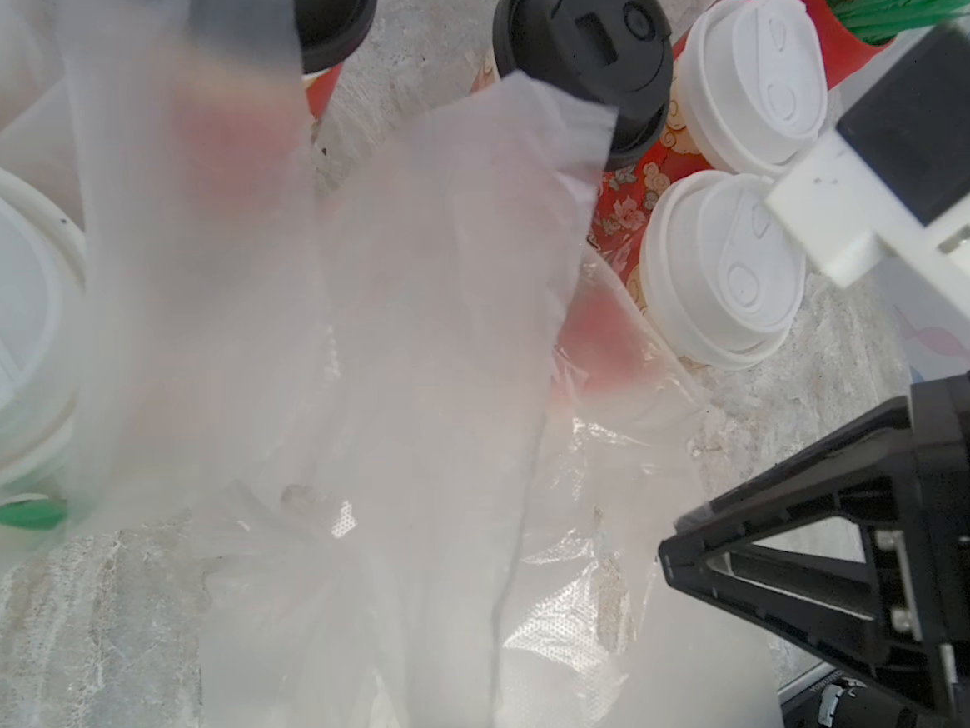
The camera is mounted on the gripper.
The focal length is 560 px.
1. will need to grip the white-lidded cup seen at <722, 265>, how wide is it
(Unit: millimeters) Digits only.
75
2. Need depth of the white-lidded cup seen at <722, 265> from the camera. (Unit: millimeters) Digits only.
244
